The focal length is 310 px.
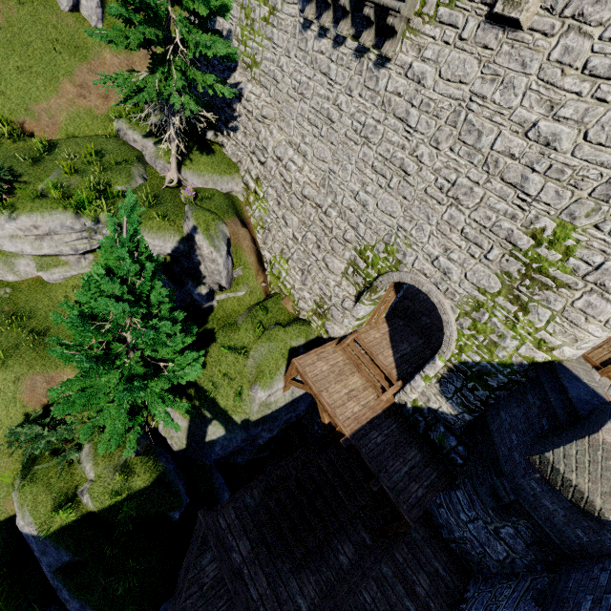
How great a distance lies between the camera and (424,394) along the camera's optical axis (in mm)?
10430

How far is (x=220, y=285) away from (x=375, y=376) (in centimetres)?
709

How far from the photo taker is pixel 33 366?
9977 mm

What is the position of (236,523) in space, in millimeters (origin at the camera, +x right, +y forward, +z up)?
(-2082, 9188, -6560)

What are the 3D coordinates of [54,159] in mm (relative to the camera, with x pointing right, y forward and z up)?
(-10312, 12570, 5991)

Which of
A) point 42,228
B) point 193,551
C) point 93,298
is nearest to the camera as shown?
point 93,298

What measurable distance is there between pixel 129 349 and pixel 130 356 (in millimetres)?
224

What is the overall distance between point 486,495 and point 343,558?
15.2ft

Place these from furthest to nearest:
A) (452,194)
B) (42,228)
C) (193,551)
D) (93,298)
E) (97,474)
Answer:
1. (42,228)
2. (97,474)
3. (193,551)
4. (452,194)
5. (93,298)

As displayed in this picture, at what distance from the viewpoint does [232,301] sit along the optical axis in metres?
13.4

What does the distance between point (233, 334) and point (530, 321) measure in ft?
32.5

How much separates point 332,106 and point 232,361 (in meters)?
9.77

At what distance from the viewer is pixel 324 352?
11.9 m

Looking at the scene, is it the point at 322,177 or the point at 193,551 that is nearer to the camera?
the point at 193,551

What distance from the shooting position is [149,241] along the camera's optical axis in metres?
11.2

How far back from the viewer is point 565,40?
5.59 metres

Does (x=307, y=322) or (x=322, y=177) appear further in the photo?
(x=307, y=322)

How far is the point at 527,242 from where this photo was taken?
6.91m

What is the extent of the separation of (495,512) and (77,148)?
20.4m

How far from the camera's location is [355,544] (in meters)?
9.64

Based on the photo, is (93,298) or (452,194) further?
(452,194)

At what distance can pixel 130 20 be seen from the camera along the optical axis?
8922mm

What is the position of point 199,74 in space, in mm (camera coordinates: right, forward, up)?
(-3729, 10703, 8078)
